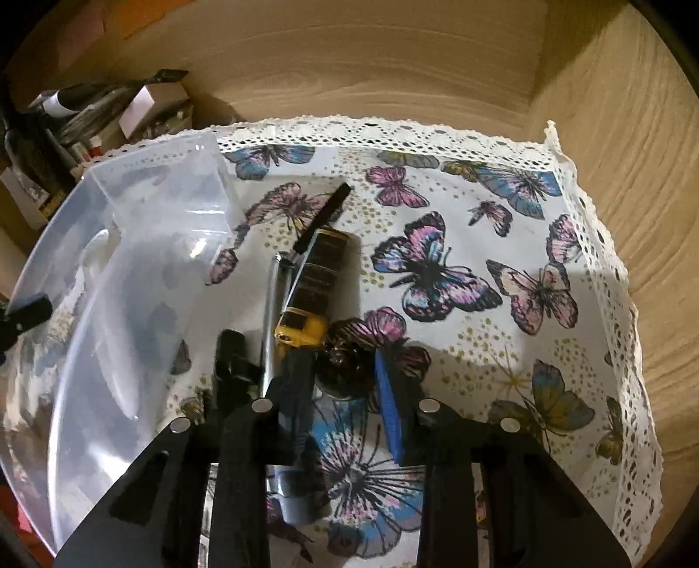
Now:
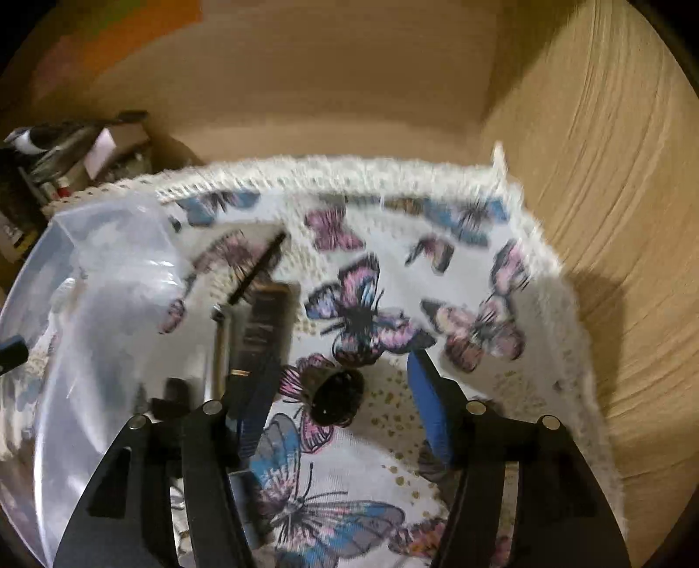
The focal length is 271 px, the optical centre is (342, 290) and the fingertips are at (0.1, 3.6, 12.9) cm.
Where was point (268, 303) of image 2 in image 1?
[333, 252]
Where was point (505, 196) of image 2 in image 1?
[557, 172]
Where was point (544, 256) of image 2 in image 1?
[595, 232]
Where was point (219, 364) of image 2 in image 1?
[279, 313]
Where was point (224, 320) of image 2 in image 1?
[285, 267]
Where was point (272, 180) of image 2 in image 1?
[328, 138]
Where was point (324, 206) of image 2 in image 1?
[384, 165]
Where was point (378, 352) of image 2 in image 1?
[448, 308]
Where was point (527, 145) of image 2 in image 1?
[577, 126]
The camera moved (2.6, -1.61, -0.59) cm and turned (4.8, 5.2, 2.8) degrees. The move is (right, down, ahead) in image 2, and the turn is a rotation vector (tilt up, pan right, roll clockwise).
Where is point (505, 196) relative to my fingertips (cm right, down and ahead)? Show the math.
In image 1: (557, 172)
Lens distortion: too large to triangulate
Depth: about 20.0 cm
Right of the camera: about 14.6 cm
Down from the camera: about -8.4 cm
Offset = (right, down, depth) - fingertips = (14.6, -8.4, 20.0) - (0.1, 3.6, 12.9) = (14.5, -12.0, 7.1) cm
If I closed now, would that point be between the fingertips? no
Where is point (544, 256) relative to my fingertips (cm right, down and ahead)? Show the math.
In image 1: (595, 232)
Lens distortion: too large to triangulate
Depth: about 14.9 cm
Right of the camera: about 14.1 cm
Down from the camera: about -2.3 cm
Offset = (right, down, depth) - fingertips = (14.1, -2.3, 14.9) - (0.1, 3.6, 12.9) = (14.0, -5.9, 2.0) cm
If I closed now, would that point be between the fingertips? no
